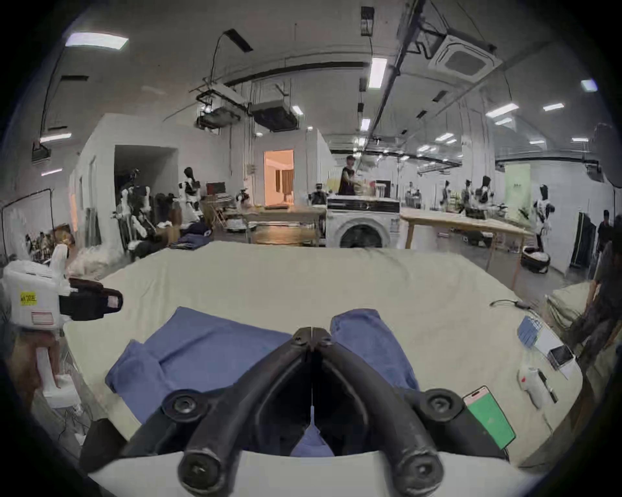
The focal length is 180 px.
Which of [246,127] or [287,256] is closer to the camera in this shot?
[287,256]

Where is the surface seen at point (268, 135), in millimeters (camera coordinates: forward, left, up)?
(5724, 1526, 4098)

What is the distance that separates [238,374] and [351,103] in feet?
29.166

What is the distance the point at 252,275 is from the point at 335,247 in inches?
35.47

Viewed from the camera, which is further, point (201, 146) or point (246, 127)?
point (246, 127)

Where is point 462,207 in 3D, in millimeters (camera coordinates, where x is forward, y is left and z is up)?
(3938, -4227, 1150)

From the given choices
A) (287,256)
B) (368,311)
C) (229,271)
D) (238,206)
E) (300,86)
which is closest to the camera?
(368,311)

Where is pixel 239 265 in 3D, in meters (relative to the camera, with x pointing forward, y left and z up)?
(0.823, 0.338, -0.079)

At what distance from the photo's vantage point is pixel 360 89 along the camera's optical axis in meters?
5.452

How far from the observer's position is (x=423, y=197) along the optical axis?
21.912ft

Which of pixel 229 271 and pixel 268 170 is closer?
pixel 229 271

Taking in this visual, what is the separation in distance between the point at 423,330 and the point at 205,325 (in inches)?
22.65

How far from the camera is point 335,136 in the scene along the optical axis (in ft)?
23.126

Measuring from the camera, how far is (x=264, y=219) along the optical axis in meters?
1.663

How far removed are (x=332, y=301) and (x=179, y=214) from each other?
16.804 feet

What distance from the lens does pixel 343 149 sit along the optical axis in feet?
23.602

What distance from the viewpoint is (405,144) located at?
6650mm

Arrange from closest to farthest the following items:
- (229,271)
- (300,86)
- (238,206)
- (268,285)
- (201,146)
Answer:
(268,285) → (229,271) → (238,206) → (201,146) → (300,86)

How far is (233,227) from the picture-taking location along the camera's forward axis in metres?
3.836

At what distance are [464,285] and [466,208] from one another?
168.3 centimetres

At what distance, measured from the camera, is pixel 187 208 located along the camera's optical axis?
129.72 inches

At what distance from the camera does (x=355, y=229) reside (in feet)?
4.723

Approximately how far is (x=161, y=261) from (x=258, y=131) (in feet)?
21.841
